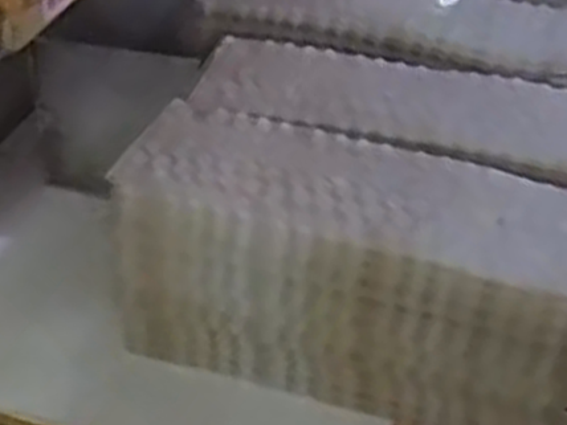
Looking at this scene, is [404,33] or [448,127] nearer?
[448,127]

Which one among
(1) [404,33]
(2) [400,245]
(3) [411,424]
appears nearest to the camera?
(2) [400,245]

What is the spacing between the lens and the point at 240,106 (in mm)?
898

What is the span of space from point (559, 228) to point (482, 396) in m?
0.136

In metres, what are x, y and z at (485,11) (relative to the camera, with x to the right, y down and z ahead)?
(0.212, -0.212, 1.102)

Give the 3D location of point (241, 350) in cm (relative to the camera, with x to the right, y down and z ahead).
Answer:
(-3.3, 11.0, 83.9)

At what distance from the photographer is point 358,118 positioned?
0.886m

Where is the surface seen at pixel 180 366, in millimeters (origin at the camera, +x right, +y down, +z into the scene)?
(-85, 127, 865)

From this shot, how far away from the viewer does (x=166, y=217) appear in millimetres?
797

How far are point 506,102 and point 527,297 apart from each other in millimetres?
270

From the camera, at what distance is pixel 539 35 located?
1.085m

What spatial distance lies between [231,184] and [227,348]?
0.140 m

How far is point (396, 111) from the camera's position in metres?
0.896

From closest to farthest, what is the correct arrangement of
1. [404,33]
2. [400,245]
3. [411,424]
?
1. [400,245]
2. [411,424]
3. [404,33]

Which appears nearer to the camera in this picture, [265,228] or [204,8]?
[265,228]

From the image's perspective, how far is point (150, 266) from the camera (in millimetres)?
828

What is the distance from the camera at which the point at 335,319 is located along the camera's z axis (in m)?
0.783

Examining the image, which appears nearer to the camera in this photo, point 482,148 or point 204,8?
point 482,148

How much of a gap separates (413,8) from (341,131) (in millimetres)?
291

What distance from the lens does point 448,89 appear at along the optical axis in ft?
3.059

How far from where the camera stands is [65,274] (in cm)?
88.5

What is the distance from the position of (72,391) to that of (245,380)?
0.453ft

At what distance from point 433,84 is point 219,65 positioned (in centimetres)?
19.3
